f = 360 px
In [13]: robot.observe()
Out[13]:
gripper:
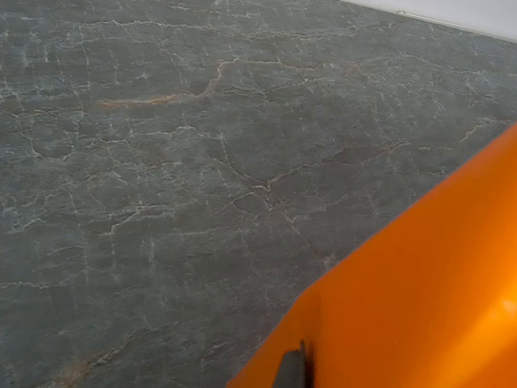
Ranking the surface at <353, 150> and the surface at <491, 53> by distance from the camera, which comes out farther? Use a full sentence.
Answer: In this photo, of the surface at <353, 150> and the surface at <491, 53>, the more distant one is the surface at <491, 53>.
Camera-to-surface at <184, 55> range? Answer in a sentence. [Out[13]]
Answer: The camera's distance to the surface at <184, 55> comes out to 32.4cm.
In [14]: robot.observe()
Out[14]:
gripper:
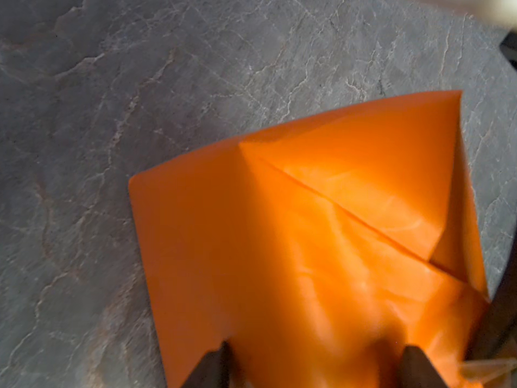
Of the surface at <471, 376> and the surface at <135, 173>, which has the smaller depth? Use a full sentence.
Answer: In the depth comparison of the surface at <471, 376> and the surface at <135, 173>, the closer one is the surface at <471, 376>.
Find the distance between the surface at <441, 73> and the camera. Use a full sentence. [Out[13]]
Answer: The camera sees the surface at <441, 73> at a depth of 39.6cm.
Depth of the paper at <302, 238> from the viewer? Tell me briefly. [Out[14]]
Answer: The paper at <302, 238> is at a depth of 7.9cm.
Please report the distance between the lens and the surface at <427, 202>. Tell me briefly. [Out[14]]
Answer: The camera depth at the surface at <427, 202> is 9.3cm.
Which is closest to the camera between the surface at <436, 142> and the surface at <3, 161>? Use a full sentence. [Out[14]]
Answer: Of the surface at <436, 142> and the surface at <3, 161>, the one in front from the camera's view is the surface at <436, 142>.
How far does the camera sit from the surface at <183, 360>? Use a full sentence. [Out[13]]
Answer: The estimated depth of the surface at <183, 360> from the camera is 21.7cm.
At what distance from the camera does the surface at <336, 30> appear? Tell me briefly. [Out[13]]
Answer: From the lens, the surface at <336, 30> is about 39.0cm away.
